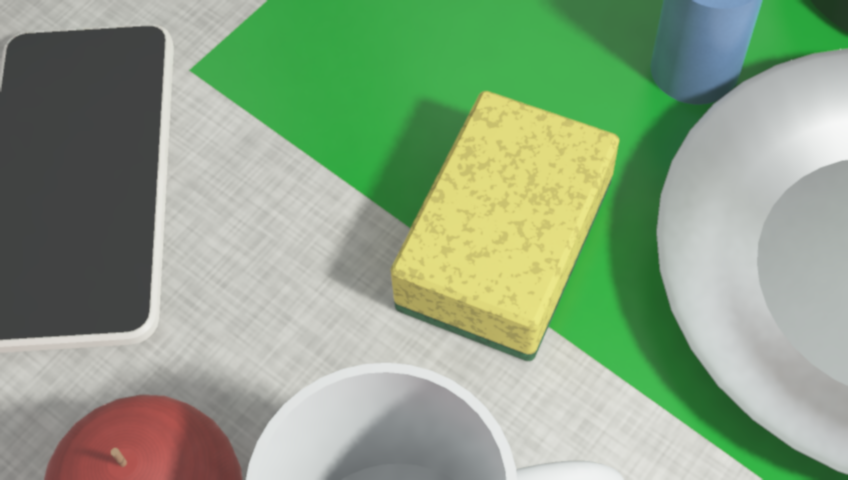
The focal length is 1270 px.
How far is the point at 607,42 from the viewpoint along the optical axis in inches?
21.61

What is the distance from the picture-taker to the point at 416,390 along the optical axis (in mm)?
393

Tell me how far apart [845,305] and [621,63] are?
0.140m

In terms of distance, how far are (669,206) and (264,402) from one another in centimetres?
16.9

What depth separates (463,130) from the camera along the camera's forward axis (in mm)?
490

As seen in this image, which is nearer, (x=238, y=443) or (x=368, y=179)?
(x=238, y=443)

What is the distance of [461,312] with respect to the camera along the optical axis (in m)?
0.464

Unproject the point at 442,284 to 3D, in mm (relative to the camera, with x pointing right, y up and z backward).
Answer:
(7, -16, -457)

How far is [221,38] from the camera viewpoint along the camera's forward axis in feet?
1.827

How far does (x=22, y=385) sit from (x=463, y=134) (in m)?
0.192

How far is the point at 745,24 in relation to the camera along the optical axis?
1.611 ft

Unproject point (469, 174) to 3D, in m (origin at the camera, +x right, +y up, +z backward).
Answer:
(0.017, 0.025, -0.479)

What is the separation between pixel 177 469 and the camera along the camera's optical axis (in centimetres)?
40.1

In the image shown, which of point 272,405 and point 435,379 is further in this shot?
point 272,405

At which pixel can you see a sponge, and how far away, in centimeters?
(504,225), 46.8 centimeters

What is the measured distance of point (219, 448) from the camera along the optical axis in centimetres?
41.6

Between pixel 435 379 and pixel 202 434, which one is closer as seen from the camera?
pixel 435 379

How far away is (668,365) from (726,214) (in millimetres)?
65
